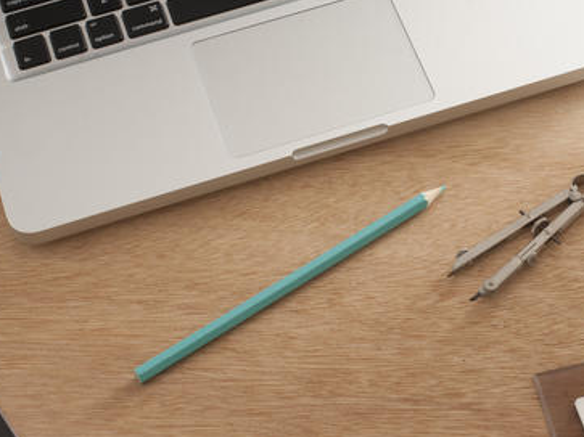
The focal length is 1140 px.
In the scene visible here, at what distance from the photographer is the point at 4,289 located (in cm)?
84

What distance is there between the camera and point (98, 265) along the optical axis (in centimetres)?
84

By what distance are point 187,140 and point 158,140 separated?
0.02m

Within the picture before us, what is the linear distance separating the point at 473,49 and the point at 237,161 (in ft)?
0.65

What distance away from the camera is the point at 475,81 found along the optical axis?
844mm

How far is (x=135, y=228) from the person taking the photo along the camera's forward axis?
2.79 feet

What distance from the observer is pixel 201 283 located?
2.71ft

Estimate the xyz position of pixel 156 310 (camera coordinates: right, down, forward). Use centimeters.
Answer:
(-9, 6, 82)

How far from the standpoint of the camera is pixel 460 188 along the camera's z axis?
84 centimetres

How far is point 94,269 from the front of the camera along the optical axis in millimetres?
841

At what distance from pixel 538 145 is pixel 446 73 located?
0.09 meters

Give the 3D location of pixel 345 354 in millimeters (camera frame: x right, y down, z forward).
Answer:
(37, 93, 790)

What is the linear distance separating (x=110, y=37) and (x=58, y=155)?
101 millimetres

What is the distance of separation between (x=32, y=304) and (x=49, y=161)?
0.10 metres

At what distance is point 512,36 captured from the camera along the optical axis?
854mm

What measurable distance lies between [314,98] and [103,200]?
169mm

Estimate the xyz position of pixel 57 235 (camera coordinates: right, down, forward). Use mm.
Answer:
(-166, 11, 844)

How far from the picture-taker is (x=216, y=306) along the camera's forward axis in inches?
32.2
